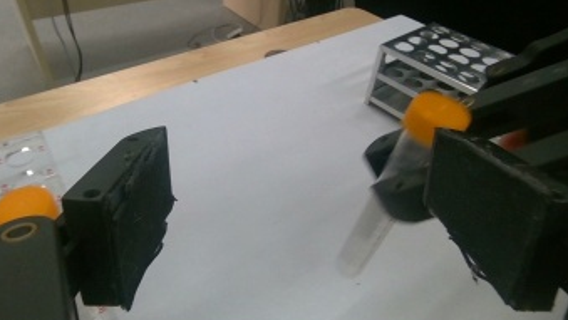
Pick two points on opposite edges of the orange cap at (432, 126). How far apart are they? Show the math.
Real span: about 1.9 cm
Endpoints: (424, 144), (447, 98)
Span in pixels = sqrt((447 - 424)^2 + (144 - 98)^2) = 51 px
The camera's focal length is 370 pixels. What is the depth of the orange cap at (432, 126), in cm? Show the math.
Depth = focal length * real span / span in pixels = 370 * 1.9 / 51 = 13.8 cm
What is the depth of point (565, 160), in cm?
11.4
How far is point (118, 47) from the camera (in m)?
1.87
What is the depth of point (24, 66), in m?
1.71
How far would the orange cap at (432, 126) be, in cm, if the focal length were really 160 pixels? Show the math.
Depth = focal length * real span / span in pixels = 160 * 1.9 / 51 = 6.0 cm
